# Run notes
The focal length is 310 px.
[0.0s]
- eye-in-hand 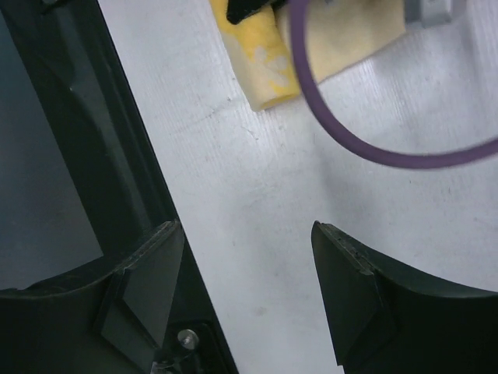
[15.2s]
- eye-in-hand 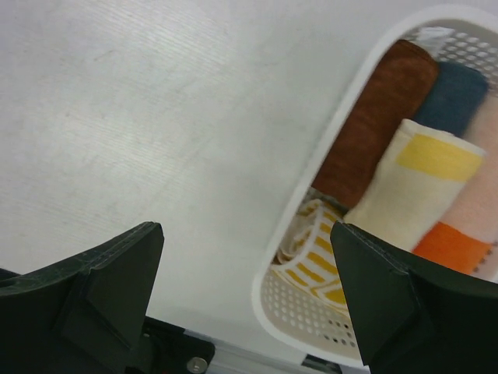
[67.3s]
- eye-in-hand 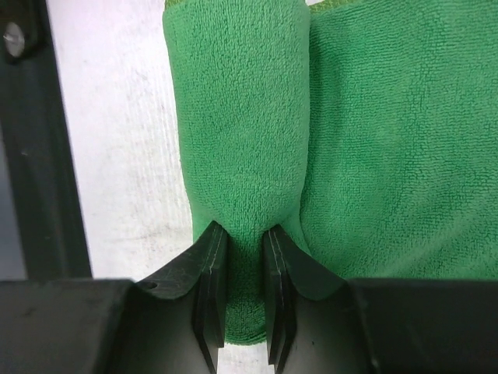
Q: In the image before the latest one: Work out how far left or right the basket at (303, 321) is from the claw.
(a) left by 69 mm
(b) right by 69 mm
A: b
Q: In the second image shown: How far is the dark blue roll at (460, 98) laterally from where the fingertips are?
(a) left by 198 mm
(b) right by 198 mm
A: b
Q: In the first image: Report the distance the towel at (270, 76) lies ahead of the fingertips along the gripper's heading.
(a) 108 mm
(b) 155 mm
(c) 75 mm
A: b
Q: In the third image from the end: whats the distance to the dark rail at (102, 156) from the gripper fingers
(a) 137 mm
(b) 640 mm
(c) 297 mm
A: c
